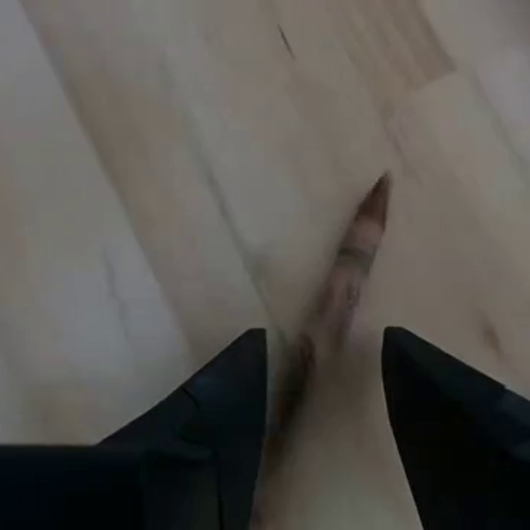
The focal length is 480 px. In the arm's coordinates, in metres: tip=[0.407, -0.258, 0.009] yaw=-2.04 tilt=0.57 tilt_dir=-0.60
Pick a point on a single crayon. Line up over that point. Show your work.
Single crayon: at (352, 265)
Going straight down, the gripper lands at: (325, 347)
Gap right in the image ≈ 0.007 m
Gap up in the image ≈ 0.020 m
Image right, in the arm's axes = (cos(yaw), sin(yaw)) = (cos(-2.04), sin(-2.04)) = (-0.452, -0.892)
Image up, in the arm's axes = (-sin(yaw), cos(yaw)) = (0.892, -0.452)
Move = gap right × image right + gap up × image up = 0.007 × (-0.452, -0.892) + 0.020 × (0.892, -0.452) = (0.015, -0.015) m
Target = tip + move = (0.407, -0.258) + (0.015, -0.015) = (0.422, -0.273) m
Length of the move = √(0.015² + (-0.015)²) = 0.021 m
Lined up already (within 0.02 m)? 0.021 ≥ 0.02, so no
